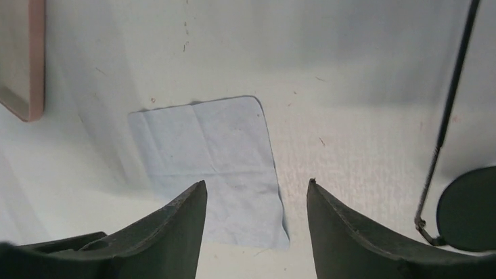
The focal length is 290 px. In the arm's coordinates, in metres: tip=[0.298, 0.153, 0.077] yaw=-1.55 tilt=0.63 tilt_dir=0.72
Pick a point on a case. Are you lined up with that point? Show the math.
Case: at (6, 13)
Where the gripper would land if lowered vertically: (297, 144)
Gap right in the picture ≈ -0.293 m
Gap up in the picture ≈ 0.087 m
Picture right, in the arm's axes = (cos(yaw), sin(yaw)) = (cos(-1.55), sin(-1.55)) = (0.021, -1.000)
Picture up, in the arm's axes = (-sin(yaw), cos(yaw)) = (1.000, 0.021)
Move = gap right · picture right + gap up · picture up = -0.293 · (0.021, -1.000) + 0.087 · (1.000, 0.021) = (0.081, 0.295) m
Goal = tip + move = (0.298, 0.153) + (0.081, 0.295) = (0.379, 0.448) m
Distance to move = √(0.081² + 0.295²) = 0.306 m
Lined up (within 0.02 m)? 0.306 ≥ 0.02, so no
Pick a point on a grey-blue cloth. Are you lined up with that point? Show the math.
Grey-blue cloth: at (201, 141)
Where the gripper would land if lowered vertically: (297, 144)
Gap right in the picture ≈ -0.080 m
Gap up in the picture ≈ -0.011 m
Picture right, in the arm's axes = (cos(yaw), sin(yaw)) = (cos(-1.55), sin(-1.55)) = (0.021, -1.000)
Picture up, in the arm's axes = (-sin(yaw), cos(yaw)) = (1.000, 0.021)
Move = gap right · picture right + gap up · picture up = -0.080 · (0.021, -1.000) + (-0.011) · (1.000, 0.021) = (-0.013, 0.080) m
Goal = tip + move = (0.298, 0.153) + (-0.013, 0.080) = (0.285, 0.233) m
Distance to move = √((-0.013)² + 0.080²) = 0.081 m
Lined up (within 0.02 m)? 0.081 ≥ 0.02, so no
